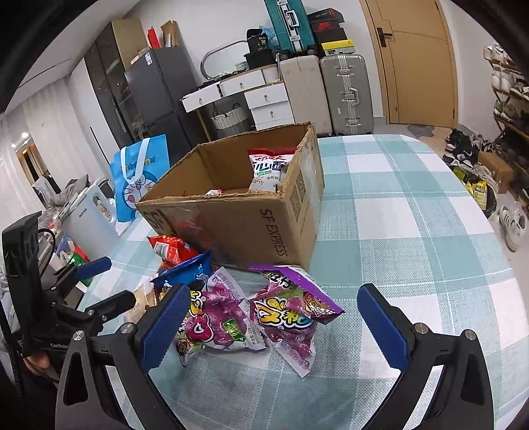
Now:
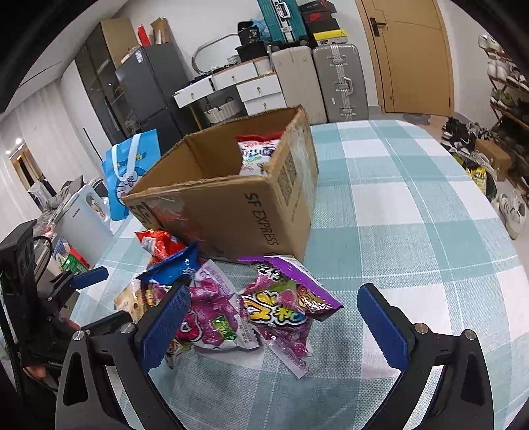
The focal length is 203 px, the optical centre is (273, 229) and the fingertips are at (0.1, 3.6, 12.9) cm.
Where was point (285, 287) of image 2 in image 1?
[293, 294]
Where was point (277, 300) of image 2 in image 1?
[286, 305]
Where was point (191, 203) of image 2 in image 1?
[206, 214]
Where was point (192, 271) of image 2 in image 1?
[205, 277]
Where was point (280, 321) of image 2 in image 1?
[288, 323]
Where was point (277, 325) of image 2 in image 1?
[285, 328]
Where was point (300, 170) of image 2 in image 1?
[309, 187]
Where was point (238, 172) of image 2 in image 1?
[249, 184]
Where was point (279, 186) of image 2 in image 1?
[291, 203]
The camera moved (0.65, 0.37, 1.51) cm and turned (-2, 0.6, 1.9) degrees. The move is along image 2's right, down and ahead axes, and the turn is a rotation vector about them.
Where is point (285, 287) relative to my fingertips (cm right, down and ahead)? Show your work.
Match in image 1: (293, 294)
Lens distortion: small
Corrected for the turn = (293, 294) rotated by (2, -0.6, -1.9) degrees = (293, 286)
Disparity in x = 293 − 285 = 8 px, too small to triangulate
Estimated depth ≈ 11.6 cm
Right of the camera = (x − centre x) × depth ÷ focal length = (285 − 273) × 11.6 ÷ 203 = 0.7 cm
Down from the camera = (y − centre y) × depth ÷ focal length = (287 − 229) × 11.6 ÷ 203 = 3.3 cm
Offset = (right, down, depth) − fingertips = (0.7, 3.3, 11.6) − (0.1, 3.6, 12.9) = (0.6, -0.3, -1.3) cm
Is that point where the fingertips would close? yes
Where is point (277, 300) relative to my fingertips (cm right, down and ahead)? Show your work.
Match in image 1: (286, 305)
Lens distortion: small
Corrected for the turn = (286, 305) rotated by (2, -0.6, -1.9) degrees = (286, 297)
Disparity in x = 286 − 277 = 9 px, too small to triangulate
Estimated depth ≈ 11.6 cm
Right of the camera = (x − centre x) × depth ÷ focal length = (277 − 273) × 11.6 ÷ 203 = 0.2 cm
Down from the camera = (y − centre y) × depth ÷ focal length = (300 − 229) × 11.6 ÷ 203 = 4.1 cm
Offset = (right, down, depth) − fingertips = (0.2, 4.1, 11.6) − (0.1, 3.6, 12.9) = (0.1, 0.5, -1.3) cm
Is that point where the fingertips would close? yes
